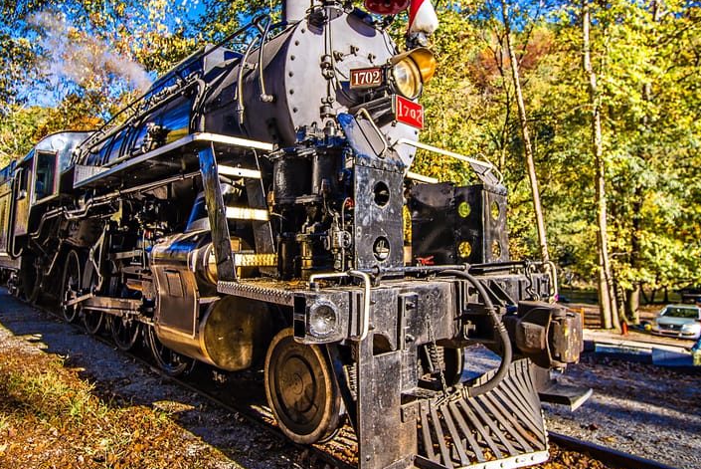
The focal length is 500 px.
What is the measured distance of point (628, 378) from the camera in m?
6.35

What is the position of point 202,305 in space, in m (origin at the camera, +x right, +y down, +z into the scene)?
(-1.18, 0.55, 3.91)

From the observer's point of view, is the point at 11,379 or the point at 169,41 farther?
the point at 169,41

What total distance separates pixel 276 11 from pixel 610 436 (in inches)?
532

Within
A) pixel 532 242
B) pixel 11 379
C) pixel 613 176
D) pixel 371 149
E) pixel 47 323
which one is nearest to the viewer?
pixel 371 149

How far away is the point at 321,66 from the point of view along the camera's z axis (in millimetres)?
4302

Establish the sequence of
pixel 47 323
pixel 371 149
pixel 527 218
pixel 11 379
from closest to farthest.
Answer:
pixel 371 149, pixel 11 379, pixel 47 323, pixel 527 218

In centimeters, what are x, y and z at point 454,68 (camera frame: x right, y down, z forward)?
(298, -478, 1407)

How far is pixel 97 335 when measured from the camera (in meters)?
7.14

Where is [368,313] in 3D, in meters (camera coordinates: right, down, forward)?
(0.09, 0.42, 2.74)

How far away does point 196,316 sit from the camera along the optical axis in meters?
3.85

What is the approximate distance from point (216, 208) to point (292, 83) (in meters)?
1.33

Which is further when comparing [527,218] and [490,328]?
[527,218]

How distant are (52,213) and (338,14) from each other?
5.72 meters

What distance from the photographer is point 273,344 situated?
3.63m

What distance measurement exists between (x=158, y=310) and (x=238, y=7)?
13.0m

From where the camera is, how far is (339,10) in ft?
15.1

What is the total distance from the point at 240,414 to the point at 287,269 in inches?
52.1

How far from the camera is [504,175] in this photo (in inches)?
629

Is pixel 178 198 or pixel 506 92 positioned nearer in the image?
pixel 178 198

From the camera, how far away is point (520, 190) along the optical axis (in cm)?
1676

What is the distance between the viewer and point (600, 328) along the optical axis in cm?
1434

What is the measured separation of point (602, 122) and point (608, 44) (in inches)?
103
